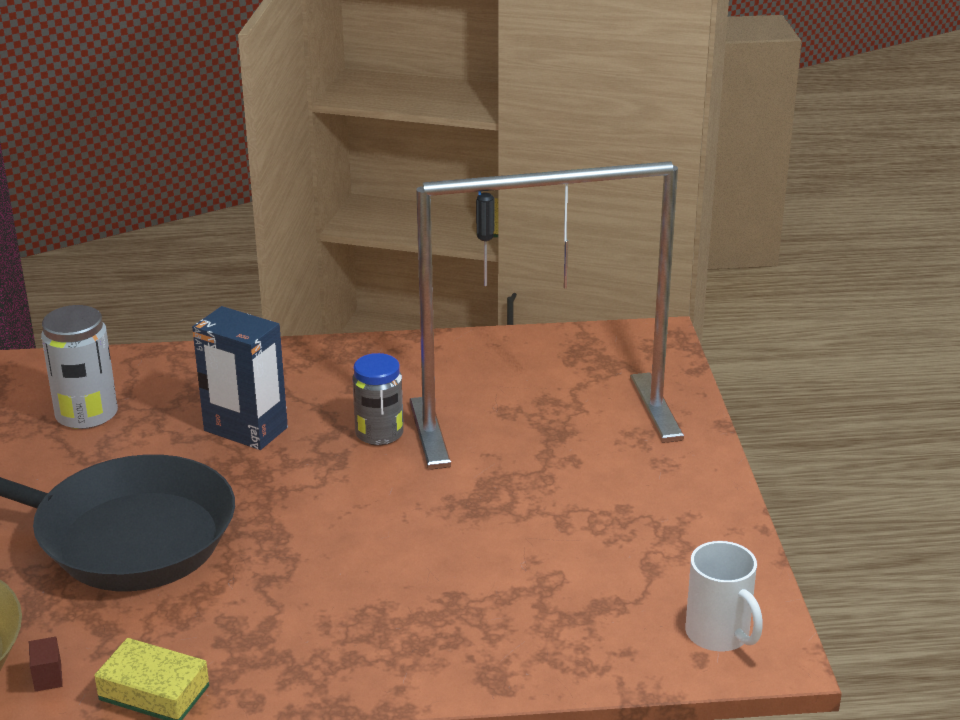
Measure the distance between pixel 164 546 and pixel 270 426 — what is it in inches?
9.97

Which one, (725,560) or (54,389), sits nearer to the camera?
(725,560)

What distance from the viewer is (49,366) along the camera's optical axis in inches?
83.81

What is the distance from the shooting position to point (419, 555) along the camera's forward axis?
1.936m

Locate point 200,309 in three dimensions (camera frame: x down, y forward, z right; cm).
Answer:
(-12.9, 410.6, -71.4)

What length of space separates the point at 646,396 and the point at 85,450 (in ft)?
2.491

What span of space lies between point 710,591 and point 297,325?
1.167 meters

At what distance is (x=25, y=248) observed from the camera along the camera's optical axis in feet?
14.251

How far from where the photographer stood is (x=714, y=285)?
4202 mm

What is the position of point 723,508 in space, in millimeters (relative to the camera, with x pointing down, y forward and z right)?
(186, 2014, 305)

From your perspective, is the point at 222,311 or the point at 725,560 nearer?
the point at 725,560

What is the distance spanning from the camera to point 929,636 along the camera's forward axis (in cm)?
303.1

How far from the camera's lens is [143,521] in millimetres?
1990

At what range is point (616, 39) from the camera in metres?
2.489

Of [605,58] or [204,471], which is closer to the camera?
[204,471]

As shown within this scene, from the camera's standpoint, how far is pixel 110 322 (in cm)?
405.2

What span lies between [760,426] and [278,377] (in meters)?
1.771
